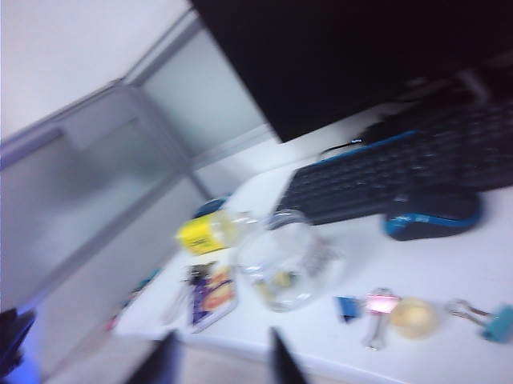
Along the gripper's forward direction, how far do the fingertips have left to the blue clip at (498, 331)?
The blue clip at (498, 331) lies ahead of the gripper tips, along the gripper axis, by 0.094 metres.
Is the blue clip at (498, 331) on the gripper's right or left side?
To grasp the blue clip at (498, 331), the jaws have to slide right.
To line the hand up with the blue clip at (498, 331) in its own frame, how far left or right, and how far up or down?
To line the gripper up with the blue clip at (498, 331) in its own frame, it should move 0.159 metres to the right and 0.118 metres down.
